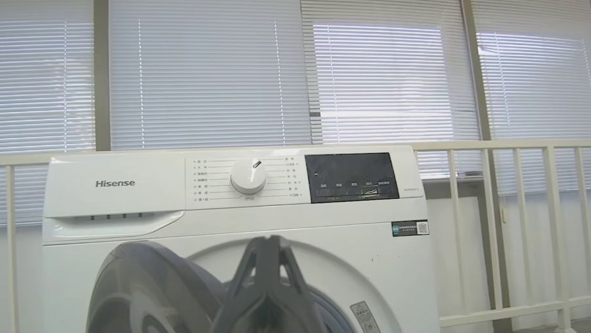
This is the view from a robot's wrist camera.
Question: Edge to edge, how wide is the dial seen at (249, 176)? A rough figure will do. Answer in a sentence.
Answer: That'd be about 54 mm.

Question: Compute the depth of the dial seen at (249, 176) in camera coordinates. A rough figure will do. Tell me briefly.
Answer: Somewhere near 479 mm.

